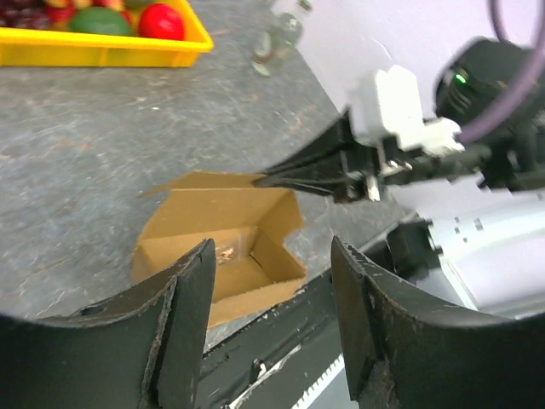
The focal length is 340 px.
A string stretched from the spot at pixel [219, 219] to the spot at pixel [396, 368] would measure 339 millimeters.
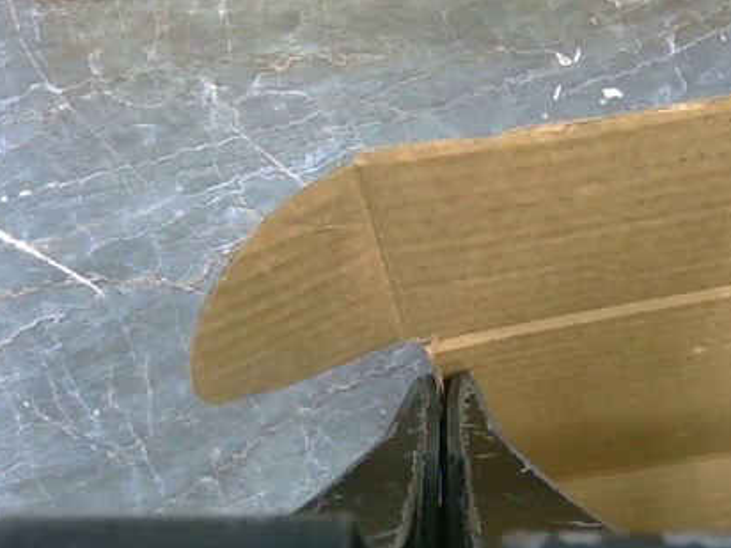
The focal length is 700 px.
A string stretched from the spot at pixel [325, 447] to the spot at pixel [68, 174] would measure 138 millimeters.
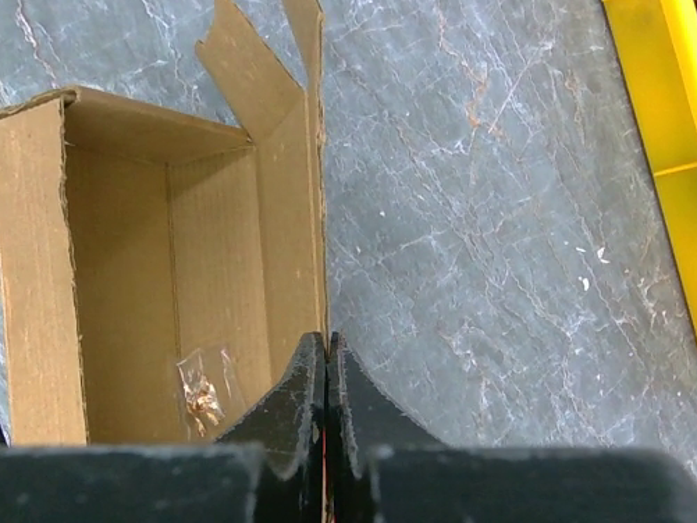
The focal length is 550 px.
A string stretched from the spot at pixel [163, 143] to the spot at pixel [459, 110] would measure 187 millimeters.
